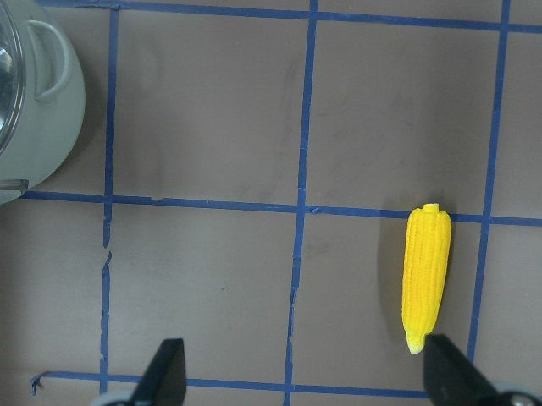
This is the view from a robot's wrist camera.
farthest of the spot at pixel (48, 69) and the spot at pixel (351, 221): The spot at pixel (351, 221).
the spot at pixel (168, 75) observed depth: 48.5 cm.
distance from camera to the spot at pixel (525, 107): 48.7 cm.
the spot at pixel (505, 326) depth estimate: 51.3 cm.
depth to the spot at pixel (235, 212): 50.0 cm.
